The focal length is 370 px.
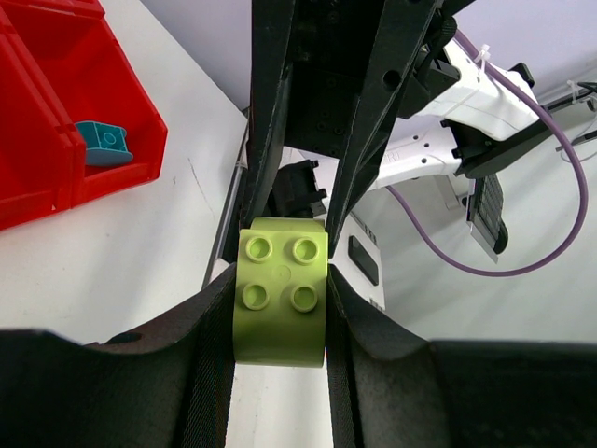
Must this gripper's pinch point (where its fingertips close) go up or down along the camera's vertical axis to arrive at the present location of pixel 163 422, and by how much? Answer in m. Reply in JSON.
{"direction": "down", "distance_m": 0.017}

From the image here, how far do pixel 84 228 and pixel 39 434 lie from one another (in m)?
0.388

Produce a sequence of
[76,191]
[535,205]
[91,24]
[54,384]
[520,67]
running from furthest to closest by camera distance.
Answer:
[535,205], [520,67], [91,24], [76,191], [54,384]

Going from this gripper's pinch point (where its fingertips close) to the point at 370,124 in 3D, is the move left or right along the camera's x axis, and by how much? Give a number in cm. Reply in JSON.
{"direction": "right", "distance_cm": 3.7}

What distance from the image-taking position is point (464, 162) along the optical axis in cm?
48.3

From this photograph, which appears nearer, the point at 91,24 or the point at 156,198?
the point at 91,24

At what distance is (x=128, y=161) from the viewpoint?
0.413 metres

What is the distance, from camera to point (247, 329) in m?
0.117

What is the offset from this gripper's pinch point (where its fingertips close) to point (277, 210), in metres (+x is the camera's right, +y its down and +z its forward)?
(-0.022, -0.040, 0.374)

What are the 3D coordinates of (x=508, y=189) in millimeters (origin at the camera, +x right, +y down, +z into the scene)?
(593, -105, 1015)

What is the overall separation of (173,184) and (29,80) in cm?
22.0

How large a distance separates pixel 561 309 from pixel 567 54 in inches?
44.67

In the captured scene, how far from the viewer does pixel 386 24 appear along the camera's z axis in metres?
0.145

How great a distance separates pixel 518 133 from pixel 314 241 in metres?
0.419

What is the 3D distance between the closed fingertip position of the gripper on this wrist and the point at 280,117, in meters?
0.071

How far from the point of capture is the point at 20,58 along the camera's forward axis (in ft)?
0.970

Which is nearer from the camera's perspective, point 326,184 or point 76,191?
point 76,191

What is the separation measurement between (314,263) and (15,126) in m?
0.324

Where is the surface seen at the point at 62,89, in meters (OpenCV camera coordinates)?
(-0.264, -0.154, 0.404)

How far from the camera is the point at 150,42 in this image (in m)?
0.566

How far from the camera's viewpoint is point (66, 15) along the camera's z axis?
1.156 ft

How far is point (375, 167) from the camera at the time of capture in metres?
0.203

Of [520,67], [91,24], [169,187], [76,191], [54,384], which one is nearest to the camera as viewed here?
[54,384]

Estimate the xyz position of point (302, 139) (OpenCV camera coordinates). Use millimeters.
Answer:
(3, -50, 209)

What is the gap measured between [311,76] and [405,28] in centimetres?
5.3

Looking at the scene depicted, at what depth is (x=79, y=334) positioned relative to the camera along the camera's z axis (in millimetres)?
332

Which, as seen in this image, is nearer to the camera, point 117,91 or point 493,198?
point 117,91
